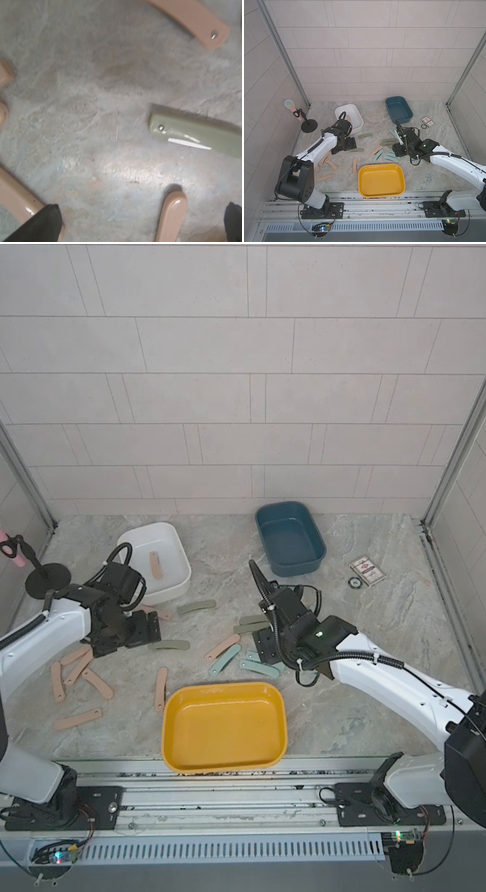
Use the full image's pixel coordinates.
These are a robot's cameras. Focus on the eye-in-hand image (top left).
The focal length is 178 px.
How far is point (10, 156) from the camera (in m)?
0.15
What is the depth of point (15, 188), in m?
0.15
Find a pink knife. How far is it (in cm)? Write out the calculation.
Location: (170, 221)
Endpoints: (158, 224), (179, 229)
Span in the image = sqrt((179 - 158)^2 + (229 - 224)^2) = 22 px
Actual span ≈ 2.2 cm
Depth = focal length * actual span / span in the image = 178 * 2.2 / 22 = 17.8 cm
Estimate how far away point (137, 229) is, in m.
0.18
